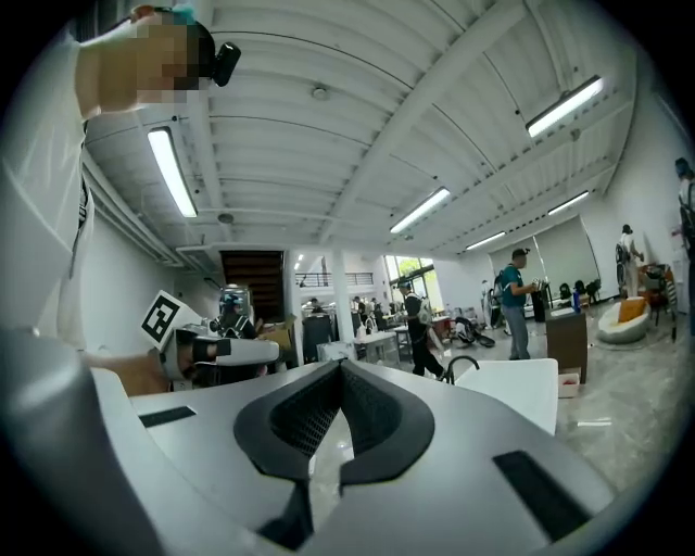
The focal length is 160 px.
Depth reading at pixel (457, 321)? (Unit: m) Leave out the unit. 3.5
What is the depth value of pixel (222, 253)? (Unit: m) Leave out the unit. 2.8
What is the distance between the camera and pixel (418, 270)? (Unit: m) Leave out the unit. 4.5
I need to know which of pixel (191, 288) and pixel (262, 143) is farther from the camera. pixel (191, 288)
